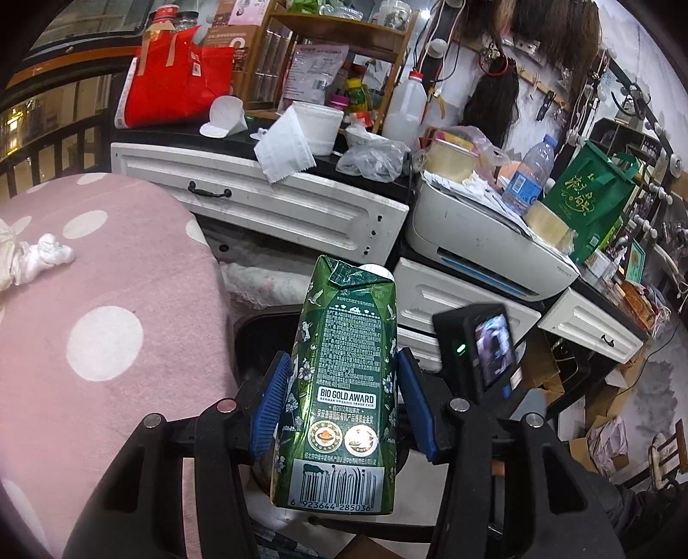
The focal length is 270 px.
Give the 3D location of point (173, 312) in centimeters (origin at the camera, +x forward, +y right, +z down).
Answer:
(16.7, -12.8, 1.8)

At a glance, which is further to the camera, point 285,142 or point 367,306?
point 285,142

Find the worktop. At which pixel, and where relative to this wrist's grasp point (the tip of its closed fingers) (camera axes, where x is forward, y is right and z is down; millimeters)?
(327, 170), offset (304, -30, -242)

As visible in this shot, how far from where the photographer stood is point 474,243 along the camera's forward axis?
0.44m

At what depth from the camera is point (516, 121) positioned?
21.20 inches

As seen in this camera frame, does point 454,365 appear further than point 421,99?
No

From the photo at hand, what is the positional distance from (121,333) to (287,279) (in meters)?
0.45

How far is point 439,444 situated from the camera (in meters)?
0.06

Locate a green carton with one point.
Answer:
(339, 379)

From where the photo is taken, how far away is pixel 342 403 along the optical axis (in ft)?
0.28

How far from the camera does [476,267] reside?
1.620ft

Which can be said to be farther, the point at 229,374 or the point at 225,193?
the point at 225,193

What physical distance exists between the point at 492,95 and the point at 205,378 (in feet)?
2.90

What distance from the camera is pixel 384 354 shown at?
0.10m

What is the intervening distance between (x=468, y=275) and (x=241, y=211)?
498 mm

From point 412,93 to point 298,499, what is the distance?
685 mm

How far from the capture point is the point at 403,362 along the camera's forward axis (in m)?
0.10

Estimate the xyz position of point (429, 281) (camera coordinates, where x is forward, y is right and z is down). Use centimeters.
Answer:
(54.3, 18.0, -1.4)

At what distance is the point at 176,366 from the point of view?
0.454 ft
